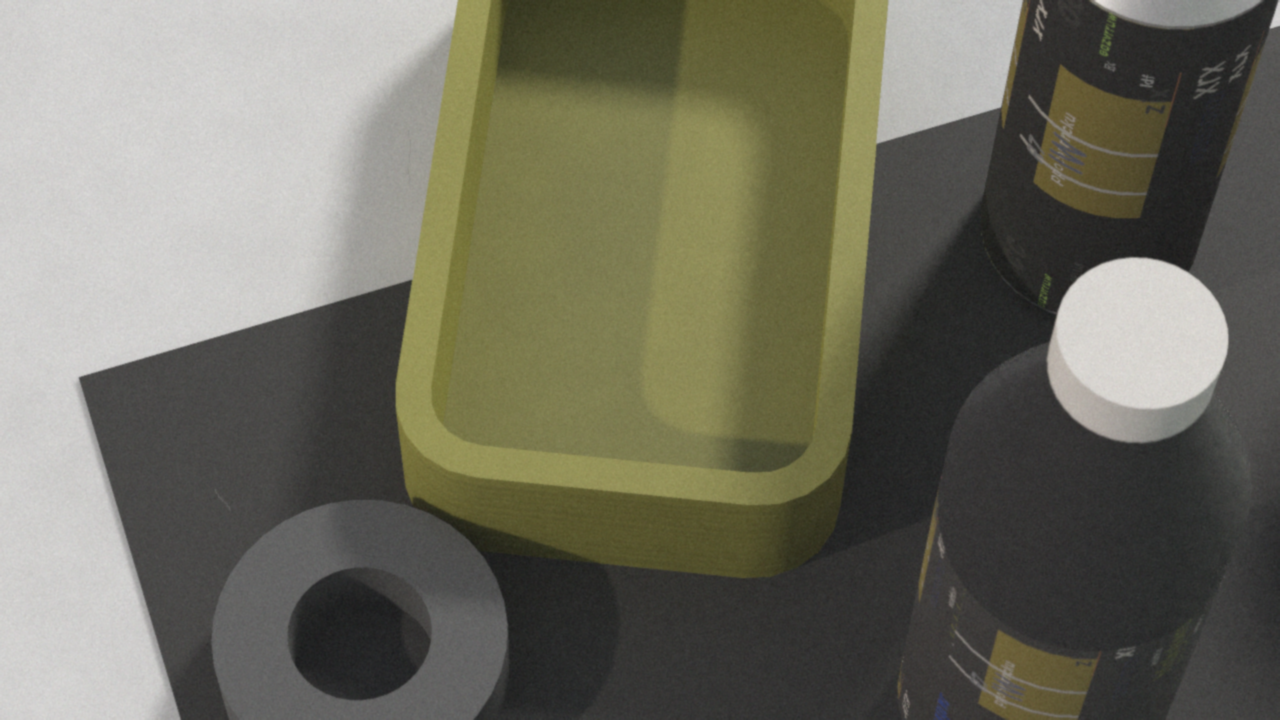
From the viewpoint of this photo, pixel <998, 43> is 819 millimetres away.
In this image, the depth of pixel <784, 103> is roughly 805 millimetres.
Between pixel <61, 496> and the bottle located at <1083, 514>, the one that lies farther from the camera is pixel <61, 496>.
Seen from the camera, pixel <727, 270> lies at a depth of 782 millimetres.
